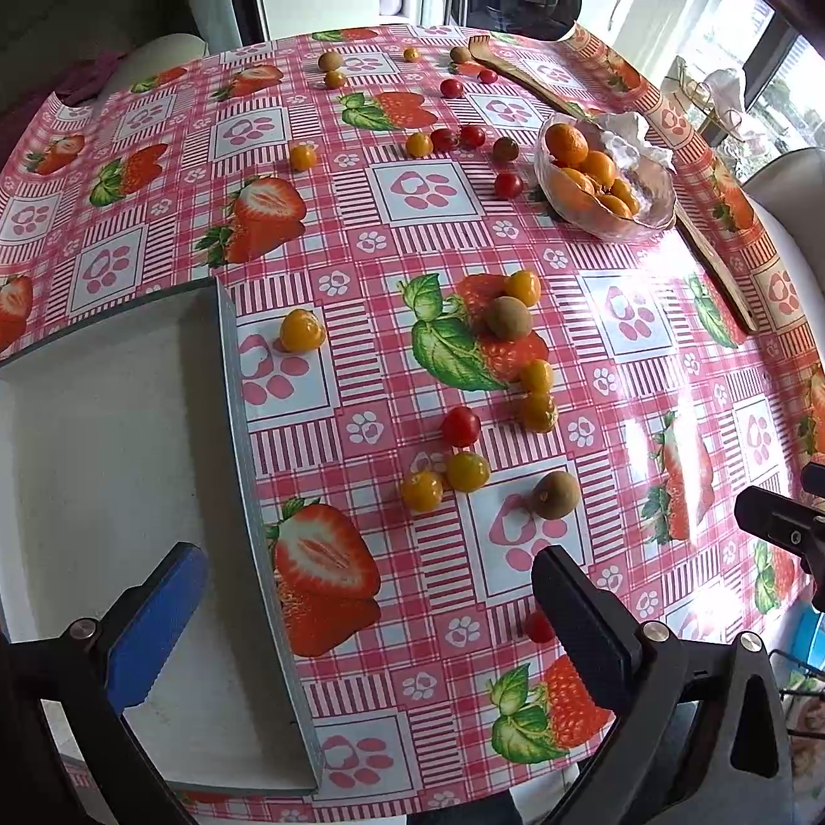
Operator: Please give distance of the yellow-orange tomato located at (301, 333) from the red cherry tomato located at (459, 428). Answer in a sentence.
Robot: Between the yellow-orange tomato located at (301, 333) and the red cherry tomato located at (459, 428), the distance is 98mm.
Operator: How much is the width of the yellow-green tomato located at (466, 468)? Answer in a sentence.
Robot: The estimated width of the yellow-green tomato located at (466, 468) is 22mm.
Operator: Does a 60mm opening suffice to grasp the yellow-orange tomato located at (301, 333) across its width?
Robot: Yes.
